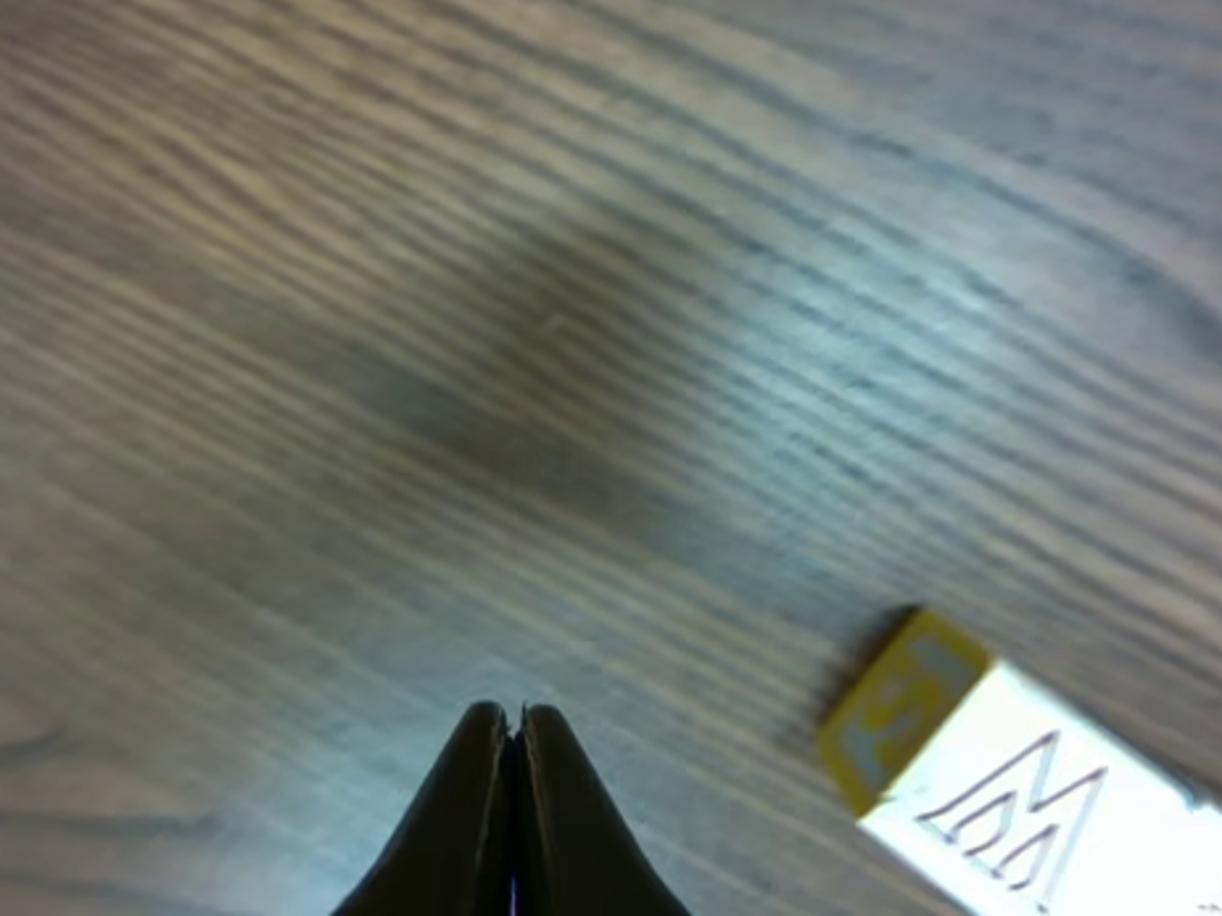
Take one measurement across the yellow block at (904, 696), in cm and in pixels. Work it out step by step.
Actual span ≈ 2.8 cm
Endpoints: (837, 777), (959, 632)
Span in pixels = sqrt((959 - 837)^2 + (777 - 632)^2) = 189 px
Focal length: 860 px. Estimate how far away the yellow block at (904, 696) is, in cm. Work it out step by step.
Depth = focal length * actual span / span in pixels = 860 * 2.8 / 189 = 12.7 cm
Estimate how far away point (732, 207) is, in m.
0.140
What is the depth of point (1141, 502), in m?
0.134
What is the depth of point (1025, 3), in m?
0.133
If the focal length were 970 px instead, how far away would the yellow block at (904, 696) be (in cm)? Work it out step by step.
Depth = focal length * actual span / span in pixels = 970 * 2.8 / 189 = 14.4 cm
